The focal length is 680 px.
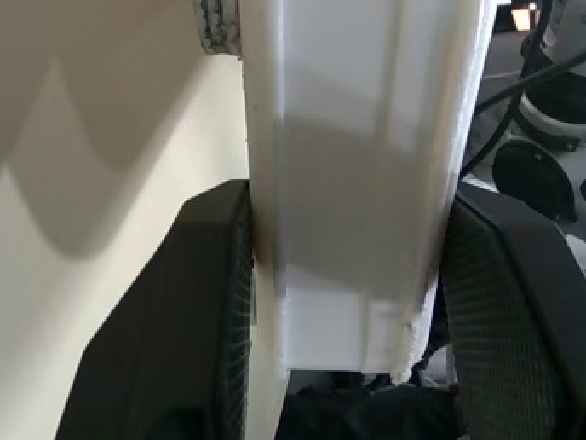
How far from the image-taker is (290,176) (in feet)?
0.276

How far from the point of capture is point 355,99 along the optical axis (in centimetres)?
7.7

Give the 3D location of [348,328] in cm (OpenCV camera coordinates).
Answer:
(0.8, 1.6, 10.5)

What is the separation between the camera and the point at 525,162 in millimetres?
422

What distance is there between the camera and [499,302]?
74 mm

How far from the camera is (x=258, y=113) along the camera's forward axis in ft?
0.263

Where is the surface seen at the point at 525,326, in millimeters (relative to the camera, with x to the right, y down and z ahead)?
(23, 11, 69)

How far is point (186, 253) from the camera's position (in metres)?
0.077

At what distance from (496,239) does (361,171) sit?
0.70 inches

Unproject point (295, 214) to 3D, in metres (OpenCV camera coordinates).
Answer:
(0.000, -0.001, 0.088)

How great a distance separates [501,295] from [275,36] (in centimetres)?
3.8

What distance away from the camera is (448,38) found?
7.3cm

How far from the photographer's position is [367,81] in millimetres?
76

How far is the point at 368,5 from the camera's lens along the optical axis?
73 millimetres
